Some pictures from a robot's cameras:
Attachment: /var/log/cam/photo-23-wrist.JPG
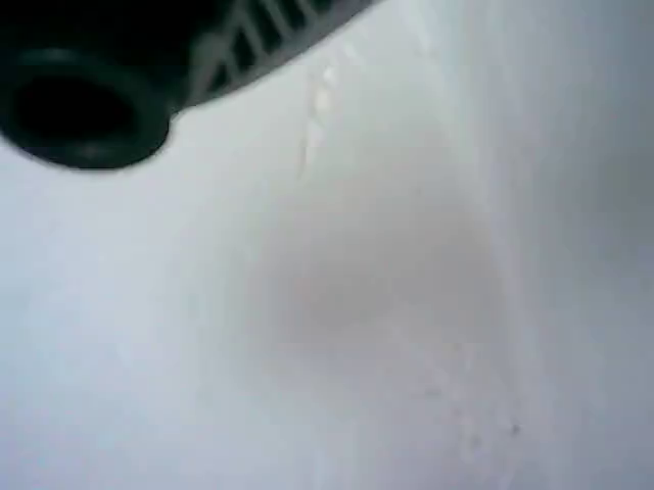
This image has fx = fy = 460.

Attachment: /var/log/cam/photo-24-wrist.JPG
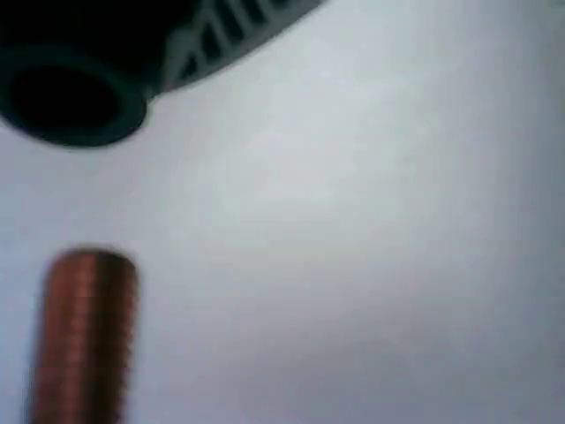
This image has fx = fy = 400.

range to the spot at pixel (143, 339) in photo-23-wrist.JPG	236mm.
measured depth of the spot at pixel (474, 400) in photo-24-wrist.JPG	242mm.
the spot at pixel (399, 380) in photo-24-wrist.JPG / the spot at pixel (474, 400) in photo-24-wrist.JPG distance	46mm.
